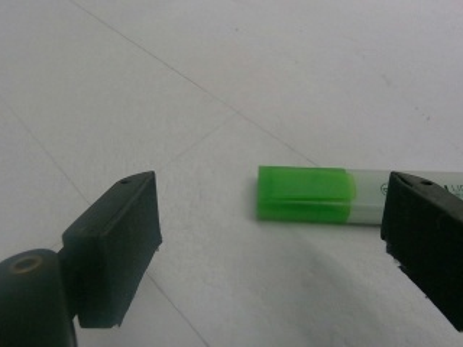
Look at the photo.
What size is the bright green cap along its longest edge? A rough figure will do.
Along its longest axis, the bright green cap measures 4 cm.

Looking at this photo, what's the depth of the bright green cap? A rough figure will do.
The distance from the camera to the bright green cap is 14 cm.

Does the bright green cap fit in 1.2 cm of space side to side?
no

